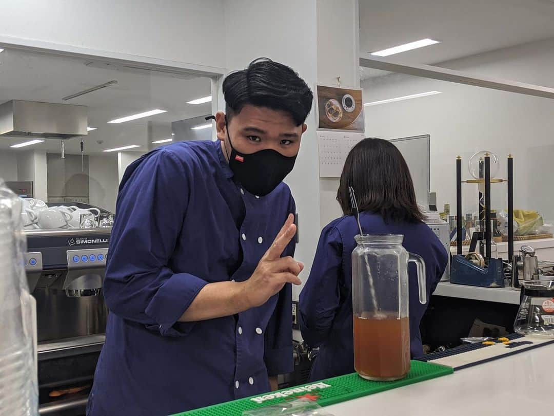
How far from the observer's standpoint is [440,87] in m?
5.83

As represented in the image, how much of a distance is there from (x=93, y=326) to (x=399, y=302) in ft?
5.15

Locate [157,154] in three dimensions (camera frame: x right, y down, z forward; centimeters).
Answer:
(-27, -12, 126)

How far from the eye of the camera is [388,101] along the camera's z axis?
19.1 ft

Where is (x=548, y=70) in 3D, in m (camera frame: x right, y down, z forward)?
(2.51, -1.28, 5.26)

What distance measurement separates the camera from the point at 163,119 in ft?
10.5

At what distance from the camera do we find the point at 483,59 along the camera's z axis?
5.48 metres

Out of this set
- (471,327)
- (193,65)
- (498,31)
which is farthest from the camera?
(498,31)

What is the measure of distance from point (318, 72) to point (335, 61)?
0.50 ft

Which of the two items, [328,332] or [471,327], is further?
[471,327]

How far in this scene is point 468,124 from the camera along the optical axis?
5820 millimetres

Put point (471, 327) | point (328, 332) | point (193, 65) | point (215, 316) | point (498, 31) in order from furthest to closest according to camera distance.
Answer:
point (498, 31) > point (193, 65) > point (471, 327) > point (328, 332) > point (215, 316)

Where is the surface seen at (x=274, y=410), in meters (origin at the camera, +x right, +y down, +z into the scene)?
(0.00, 0.31, 0.86)

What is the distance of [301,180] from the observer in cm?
284

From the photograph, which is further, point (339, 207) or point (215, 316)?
point (339, 207)

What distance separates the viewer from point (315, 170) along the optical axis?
109 inches

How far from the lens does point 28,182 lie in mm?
2750

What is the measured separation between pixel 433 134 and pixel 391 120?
1.55ft

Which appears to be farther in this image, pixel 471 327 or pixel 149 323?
pixel 471 327

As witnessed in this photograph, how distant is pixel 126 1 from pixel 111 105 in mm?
521

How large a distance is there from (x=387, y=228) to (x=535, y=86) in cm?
356

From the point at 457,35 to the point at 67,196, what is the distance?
363 cm

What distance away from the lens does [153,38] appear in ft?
9.48
